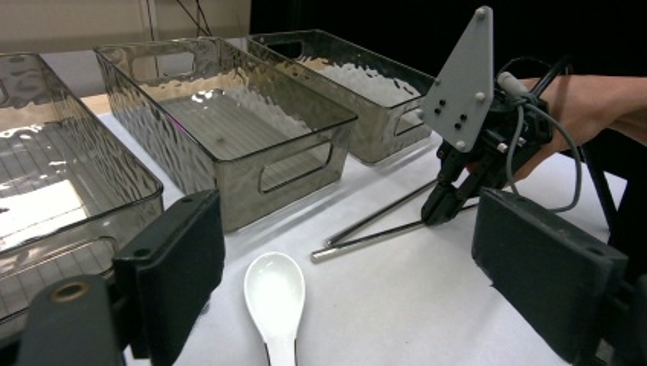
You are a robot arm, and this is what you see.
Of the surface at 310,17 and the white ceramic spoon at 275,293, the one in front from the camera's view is the white ceramic spoon at 275,293.
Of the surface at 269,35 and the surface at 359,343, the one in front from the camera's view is the surface at 359,343.
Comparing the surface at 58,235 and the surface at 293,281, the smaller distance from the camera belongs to the surface at 58,235.
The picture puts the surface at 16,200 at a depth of 26.8 cm.
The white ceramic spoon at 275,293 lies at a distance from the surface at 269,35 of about 40.6 cm.
